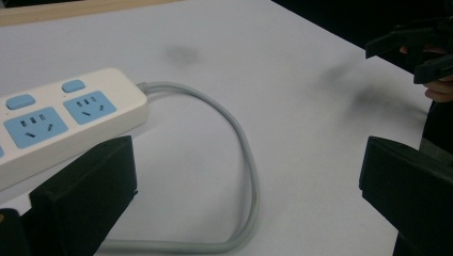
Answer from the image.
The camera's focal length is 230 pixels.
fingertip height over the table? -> I'd estimate 4.4 inches.
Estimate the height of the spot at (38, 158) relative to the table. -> Its height is 0.8 inches.
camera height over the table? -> The camera is at 7.7 inches.
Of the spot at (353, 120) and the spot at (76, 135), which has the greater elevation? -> The spot at (76, 135) is higher.
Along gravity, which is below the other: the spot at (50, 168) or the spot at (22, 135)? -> It's the spot at (50, 168).
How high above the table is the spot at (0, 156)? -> Its height is 1.2 inches.
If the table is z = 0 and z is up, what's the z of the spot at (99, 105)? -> Its height is 1.2 inches.
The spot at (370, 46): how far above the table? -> Its height is 3.1 inches.
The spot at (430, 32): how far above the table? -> It's 4.7 inches up.
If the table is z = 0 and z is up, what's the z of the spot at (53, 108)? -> Its height is 1.2 inches.
